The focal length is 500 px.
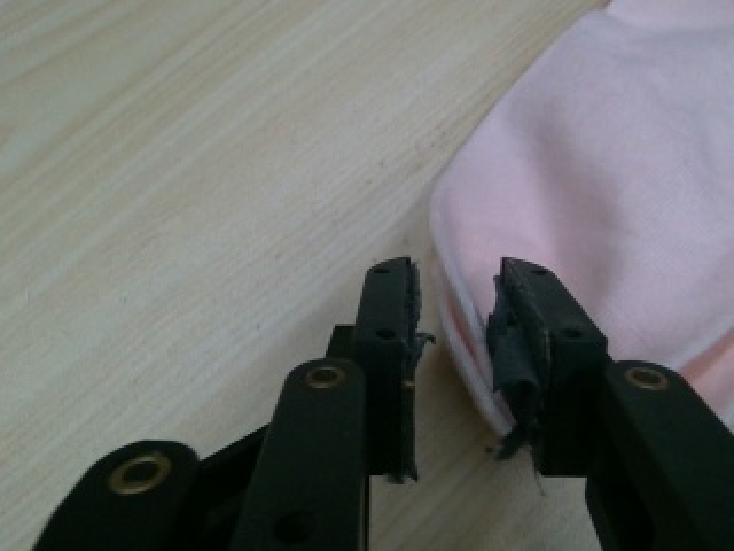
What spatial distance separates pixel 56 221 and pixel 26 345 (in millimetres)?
34

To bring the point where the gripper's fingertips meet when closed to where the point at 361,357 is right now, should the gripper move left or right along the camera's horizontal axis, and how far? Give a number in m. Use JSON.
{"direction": "left", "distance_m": 0.021}

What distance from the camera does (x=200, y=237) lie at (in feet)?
0.45

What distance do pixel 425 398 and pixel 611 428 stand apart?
60 mm

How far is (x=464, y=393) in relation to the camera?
0.383 ft

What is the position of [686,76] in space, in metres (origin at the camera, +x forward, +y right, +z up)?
(0.124, 0.085, 0.053)

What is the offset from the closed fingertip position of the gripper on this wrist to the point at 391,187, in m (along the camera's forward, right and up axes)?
(0.026, -0.014, 0.031)

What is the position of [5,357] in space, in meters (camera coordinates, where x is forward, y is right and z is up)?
(0.133, -0.091, -0.021)

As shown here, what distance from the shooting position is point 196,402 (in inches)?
4.89

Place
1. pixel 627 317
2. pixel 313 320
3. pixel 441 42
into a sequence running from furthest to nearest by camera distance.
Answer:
pixel 441 42 → pixel 313 320 → pixel 627 317

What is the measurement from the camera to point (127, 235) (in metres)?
0.14

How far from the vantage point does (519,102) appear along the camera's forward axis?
12.9 cm

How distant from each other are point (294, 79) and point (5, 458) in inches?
4.86

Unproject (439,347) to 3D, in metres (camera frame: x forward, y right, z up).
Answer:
(0.106, 0.016, -0.016)

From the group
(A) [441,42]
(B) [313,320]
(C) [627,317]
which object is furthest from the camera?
(A) [441,42]

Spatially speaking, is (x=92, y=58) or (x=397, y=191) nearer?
(x=397, y=191)

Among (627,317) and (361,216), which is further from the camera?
(361,216)

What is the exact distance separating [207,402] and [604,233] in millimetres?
101

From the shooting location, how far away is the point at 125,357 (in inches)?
5.11

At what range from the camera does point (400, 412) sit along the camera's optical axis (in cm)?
7.5

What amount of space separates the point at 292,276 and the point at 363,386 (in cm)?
6.8

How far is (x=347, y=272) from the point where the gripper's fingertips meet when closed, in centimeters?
3.3

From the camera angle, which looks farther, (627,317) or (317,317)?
(317,317)

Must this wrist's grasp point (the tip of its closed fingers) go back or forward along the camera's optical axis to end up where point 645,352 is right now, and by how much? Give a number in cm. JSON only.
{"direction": "back", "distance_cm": 1.7}

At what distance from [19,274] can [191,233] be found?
0.152 ft

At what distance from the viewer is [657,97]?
0.12 metres

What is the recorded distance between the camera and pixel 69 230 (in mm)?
142
